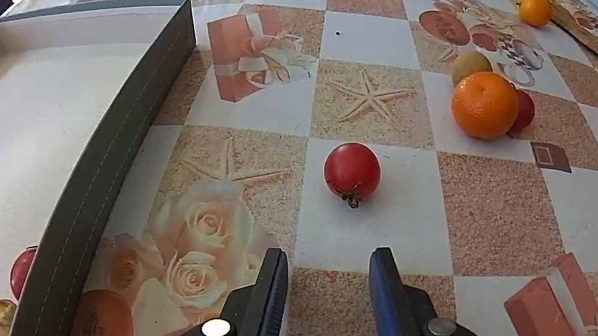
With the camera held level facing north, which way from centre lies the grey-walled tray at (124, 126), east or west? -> west
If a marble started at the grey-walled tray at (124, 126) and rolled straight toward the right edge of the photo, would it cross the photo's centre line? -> yes
